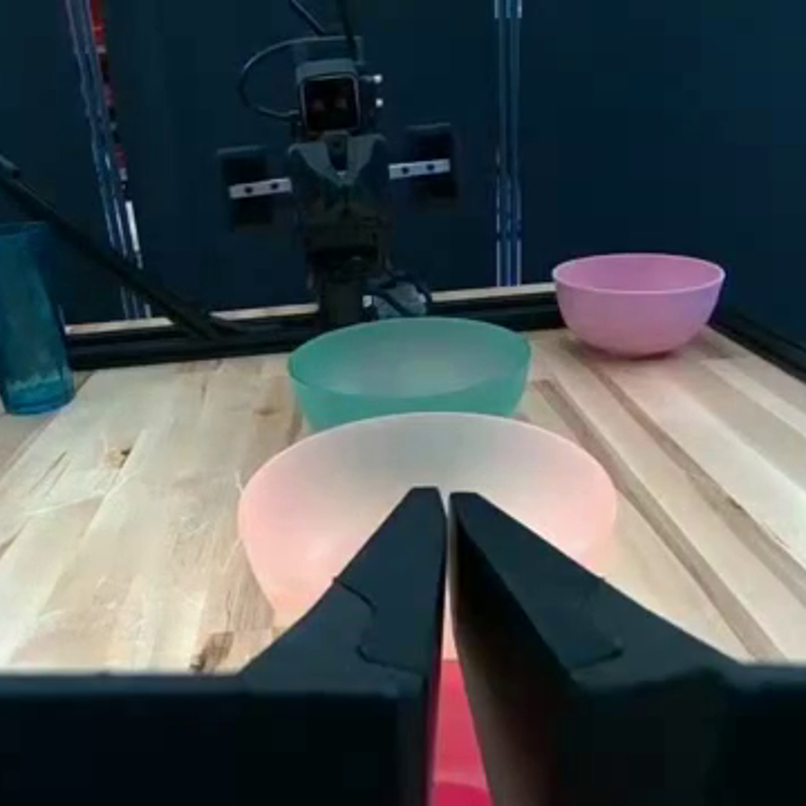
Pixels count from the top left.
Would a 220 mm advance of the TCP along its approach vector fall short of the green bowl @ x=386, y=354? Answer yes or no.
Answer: Yes
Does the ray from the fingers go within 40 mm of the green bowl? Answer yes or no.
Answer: No
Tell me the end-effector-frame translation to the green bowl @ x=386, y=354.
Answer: 4 mm to the left, 101 mm down, 428 mm forward
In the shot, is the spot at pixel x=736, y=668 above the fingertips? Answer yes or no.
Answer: No
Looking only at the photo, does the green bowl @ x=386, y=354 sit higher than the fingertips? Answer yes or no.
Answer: Yes
